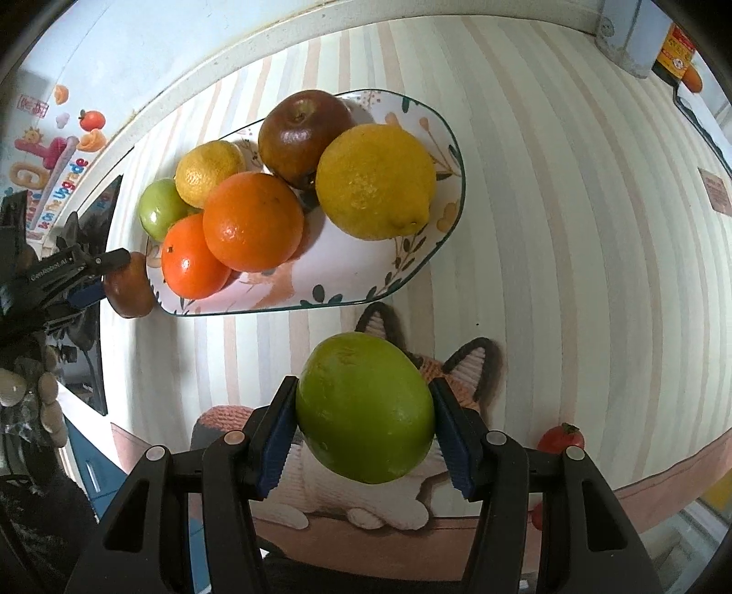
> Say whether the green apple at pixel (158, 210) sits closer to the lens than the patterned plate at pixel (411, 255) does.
No.
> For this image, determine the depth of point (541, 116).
14.8 centimetres.
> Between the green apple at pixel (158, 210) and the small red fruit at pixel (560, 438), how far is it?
32.3 centimetres.
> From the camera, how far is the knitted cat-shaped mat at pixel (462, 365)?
15.9 centimetres.
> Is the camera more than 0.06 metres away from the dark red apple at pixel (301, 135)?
Yes.
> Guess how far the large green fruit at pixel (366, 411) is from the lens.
8.1 centimetres.
